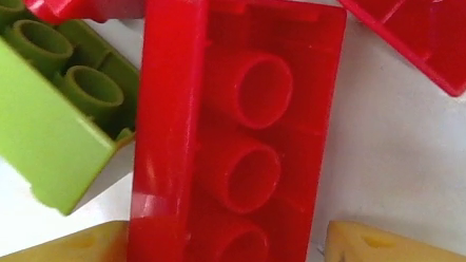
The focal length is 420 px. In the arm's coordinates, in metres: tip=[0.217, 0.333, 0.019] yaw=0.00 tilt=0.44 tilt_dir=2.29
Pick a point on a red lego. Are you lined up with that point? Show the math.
Red lego: pixel (228, 165)
Spot straight below the gripper: (230, 241)
Gap right in the picture ≈ 0.006 m
Gap up in the picture ≈ 0.025 m
Picture right, in the arm's axes = (cos(yaw), sin(yaw)) = (cos(0.00), sin(0.00)) = (1.000, 0.000)
Picture up, in the arm's axes = (-sin(yaw), cos(yaw)) = (0.000, 1.000)
Move = gap right × picture right + gap up × picture up = 0.006 × (1.000, 0.000) + 0.025 × (0.000, 1.000) = (0.006, 0.025) m
New position = tip + move = (0.217, 0.333) + (0.006, 0.025) = (0.223, 0.358) m
Distance to move = √(0.006² + 0.025²) = 0.026 m
Lined up (within 0.02 m)? 0.026 ≥ 0.02, so no
